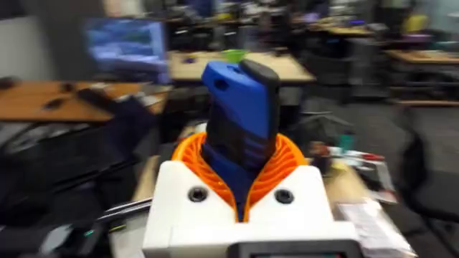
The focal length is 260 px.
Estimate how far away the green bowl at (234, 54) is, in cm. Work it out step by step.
Physical size ~ 19.4 cm
Edges: (224, 56), (244, 56)
Size in pixels = 244 - 224 = 20 px
Depth = focal length * physical size / size in pixels = 260 * 19.4 / 20 = 252.2 cm
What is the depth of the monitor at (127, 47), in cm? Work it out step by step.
Physical size ~ 31.4 cm
Edges: (127, 18), (127, 74)
Size in pixels = 74 - 18 = 56 px
Depth = focal length * physical size / size in pixels = 260 * 31.4 / 56 = 145.8 cm
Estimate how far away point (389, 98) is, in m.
3.97
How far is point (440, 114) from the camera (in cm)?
356.2
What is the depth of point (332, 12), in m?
5.20
